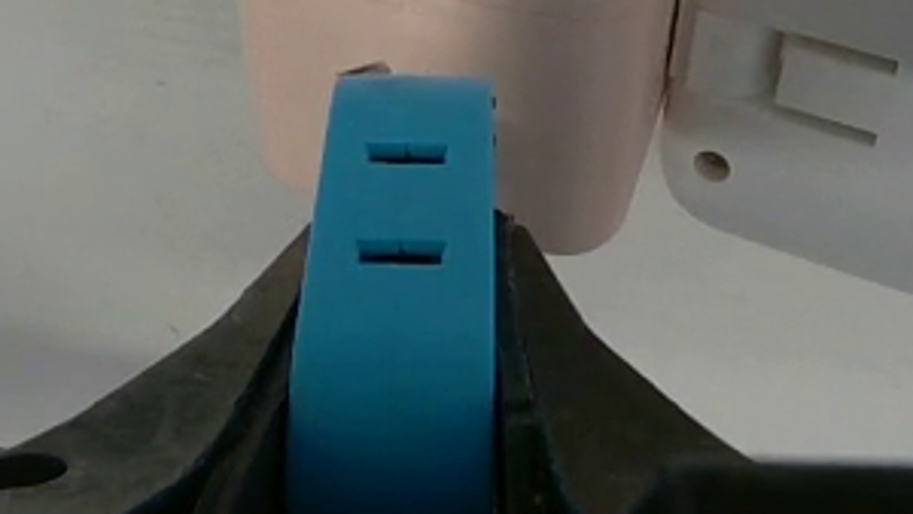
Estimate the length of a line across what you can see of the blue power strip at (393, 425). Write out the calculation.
Real size ~ 1.4 cm
Opposite edges: (291, 422), (492, 429)
Size in pixels = sqrt((492 - 291)**2 + (429 - 422)**2) = 201 px
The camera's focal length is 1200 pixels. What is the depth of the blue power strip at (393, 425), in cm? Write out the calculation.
Distance from the camera = focal length * real size / size in pixels = 1200 * 1.4 / 201 = 8.4 cm
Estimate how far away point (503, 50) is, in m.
0.150
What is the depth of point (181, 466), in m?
0.075
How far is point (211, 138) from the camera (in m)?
0.262
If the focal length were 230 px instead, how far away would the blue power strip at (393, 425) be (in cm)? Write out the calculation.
Distance from the camera = focal length * real size / size in pixels = 230 * 1.4 / 201 = 1.6 cm
